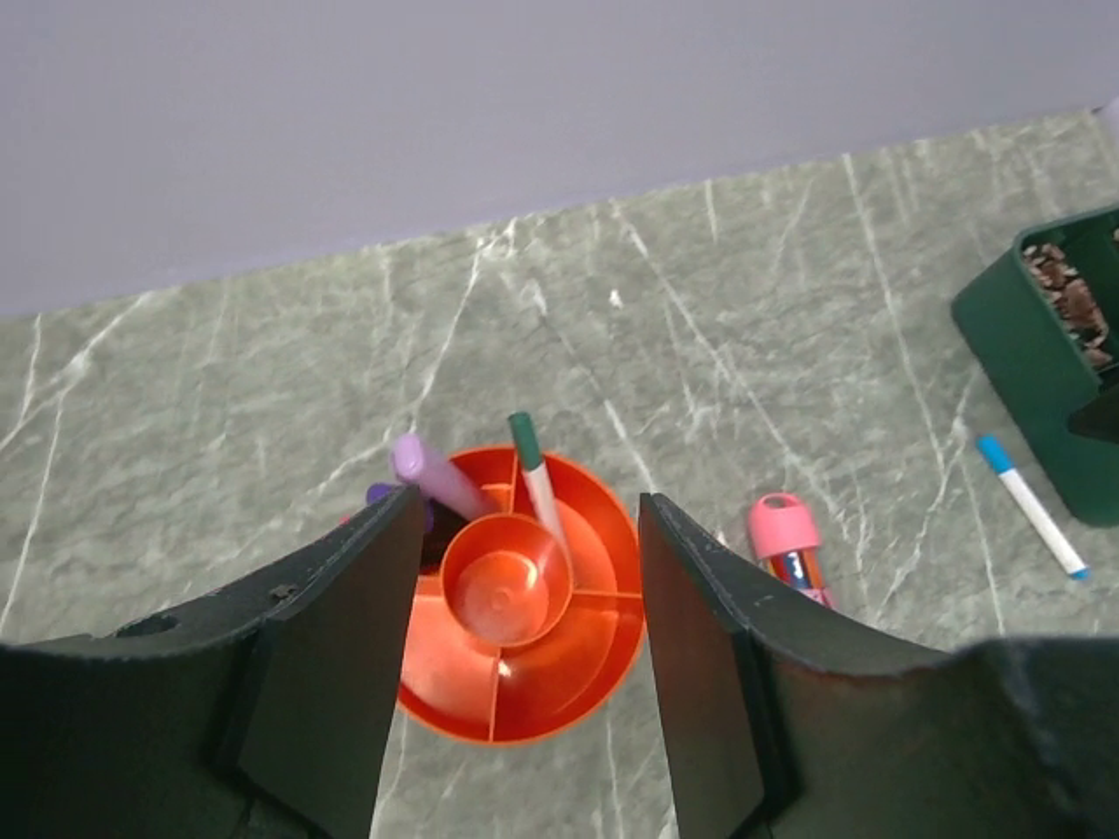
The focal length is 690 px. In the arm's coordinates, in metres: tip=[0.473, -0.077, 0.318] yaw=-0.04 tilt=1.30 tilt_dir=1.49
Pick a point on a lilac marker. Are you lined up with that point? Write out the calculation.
Lilac marker: pixel (422, 467)
Where the gripper would land if lowered straight down: (473, 627)
Offset right in the picture ~ -0.031 m
Offset up in the picture ~ 0.064 m
Picture right, in the arm's axes = (cos(yaw), sin(yaw)) = (cos(-0.04), sin(-0.04)) = (0.999, -0.040)
Picture up, in the arm's axes = (-sin(yaw), cos(yaw)) = (0.040, 0.999)
Move = offset right * picture right + offset up * picture up = -0.031 * (0.999, -0.040) + 0.064 * (0.040, 0.999) = (-0.028, 0.065) m
Goal = tip + move = (0.473, -0.077) + (-0.028, 0.065) = (0.445, -0.012) m
Distance to move = sqrt((-0.028)**2 + 0.065**2) = 0.071 m
Lined up (within 0.02 m)? 0.071 >= 0.02, so no
